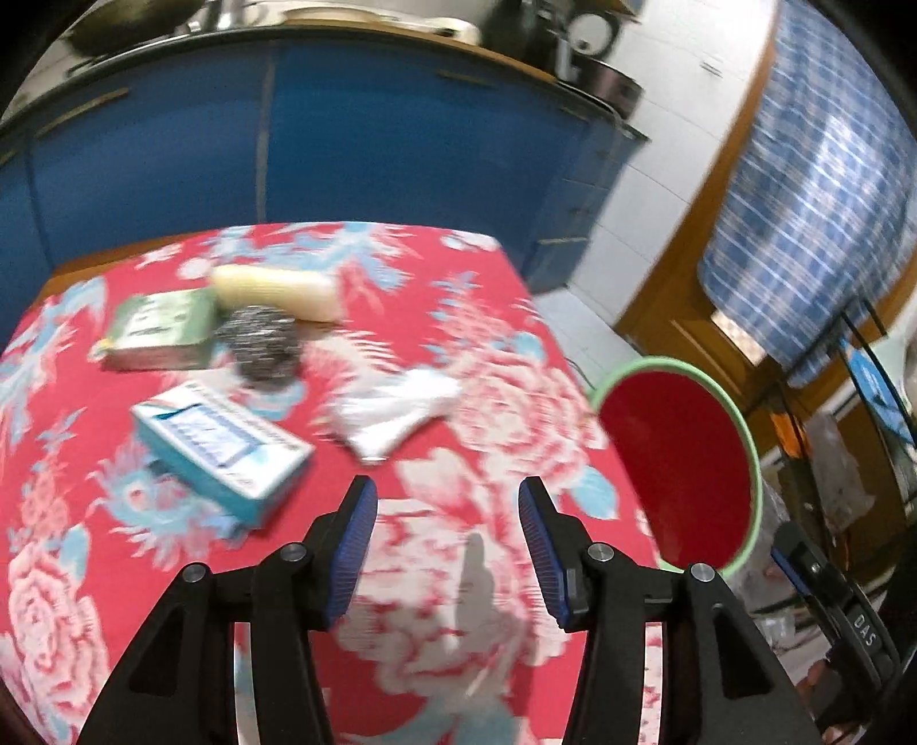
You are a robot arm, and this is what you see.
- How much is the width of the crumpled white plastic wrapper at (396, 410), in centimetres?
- 7 centimetres
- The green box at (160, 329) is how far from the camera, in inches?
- 7 inches
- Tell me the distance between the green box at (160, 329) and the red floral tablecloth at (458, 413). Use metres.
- 0.21 metres
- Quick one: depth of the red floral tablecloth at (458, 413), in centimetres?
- 22 centimetres
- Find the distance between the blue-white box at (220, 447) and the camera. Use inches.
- 5 inches
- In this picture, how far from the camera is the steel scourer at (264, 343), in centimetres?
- 18 centimetres
